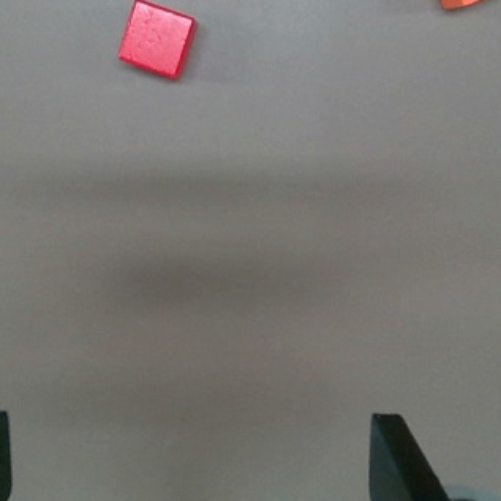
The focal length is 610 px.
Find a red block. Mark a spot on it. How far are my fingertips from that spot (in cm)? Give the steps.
Where the fingertips would meet: at (192, 428), depth ≈ 16.4 cm
Red block: at (157, 32), depth ≈ 48.5 cm
Forward = object depth − fingertip depth = 48.5 − 16.4 = 32.1 cm
Right of the fingertips ≈ -4.8 cm
Down from the fingertips ≈ -19.2 cm
Straight-line distance = √(forward² + right² + down²) = √(32.1² + (-4.8)² + (-19.2)²) = 37.7 cm
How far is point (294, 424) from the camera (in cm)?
61.0
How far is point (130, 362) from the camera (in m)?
0.593
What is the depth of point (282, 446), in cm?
61.5
